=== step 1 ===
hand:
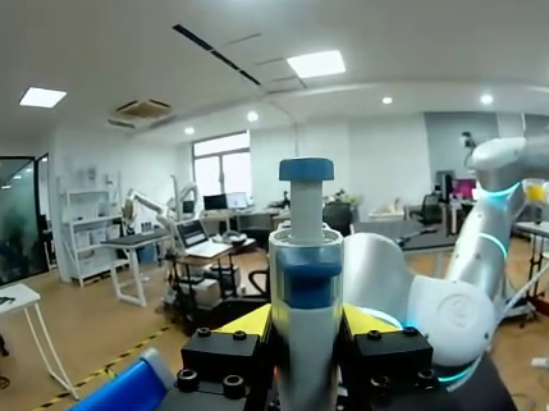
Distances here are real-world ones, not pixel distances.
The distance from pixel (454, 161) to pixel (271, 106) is 3.64 m.
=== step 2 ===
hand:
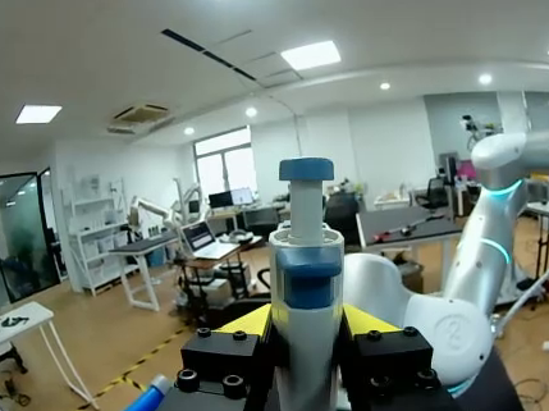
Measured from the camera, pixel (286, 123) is 5.42 m away.
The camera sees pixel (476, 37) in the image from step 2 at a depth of 2.05 m.
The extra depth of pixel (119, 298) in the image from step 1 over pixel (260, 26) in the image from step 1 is 0.90 m.
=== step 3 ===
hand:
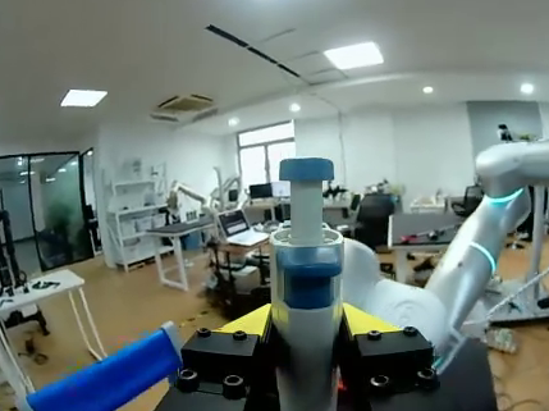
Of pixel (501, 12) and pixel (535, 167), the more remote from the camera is pixel (501, 12).
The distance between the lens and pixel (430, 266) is 2.28 m.
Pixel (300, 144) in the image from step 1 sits 5.39 m from the camera.
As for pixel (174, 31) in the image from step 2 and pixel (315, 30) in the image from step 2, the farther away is pixel (315, 30) in the image from step 2.
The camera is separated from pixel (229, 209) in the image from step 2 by 5.90 m.
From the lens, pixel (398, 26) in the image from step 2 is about 2.10 m away.
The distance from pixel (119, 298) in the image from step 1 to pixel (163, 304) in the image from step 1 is 0.71 m.
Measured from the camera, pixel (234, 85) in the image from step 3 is 3.53 m away.
